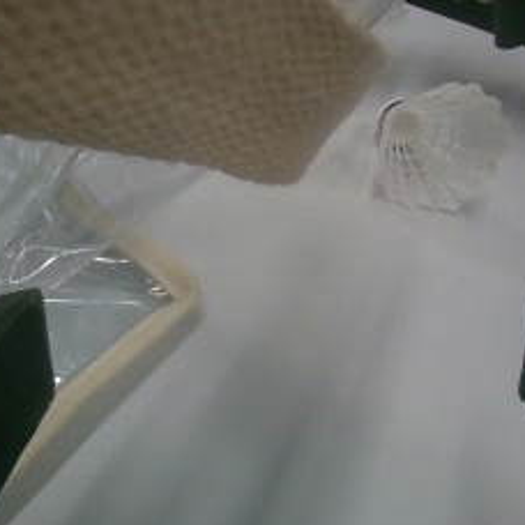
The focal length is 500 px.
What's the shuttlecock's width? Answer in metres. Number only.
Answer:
0.070
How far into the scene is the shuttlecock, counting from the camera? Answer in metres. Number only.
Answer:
0.273
